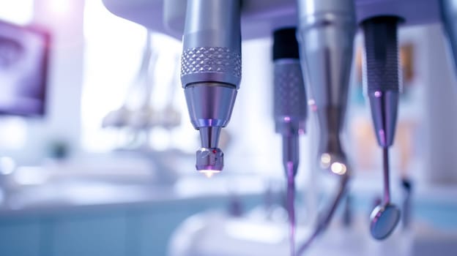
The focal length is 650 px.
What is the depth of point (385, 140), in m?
0.358
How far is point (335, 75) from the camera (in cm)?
30.5
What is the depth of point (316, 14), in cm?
30.3
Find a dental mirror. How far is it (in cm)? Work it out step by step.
Location: (385, 209)
Edges: (381, 239), (387, 148)
Size in the image = √((387 − 381)² + (239 − 148)²) = 91 px
True size ≈ 5.0 cm
Distance from the camera = focal length × true size / size in the image = 650 × 5.0 / 91 = 35.7 cm
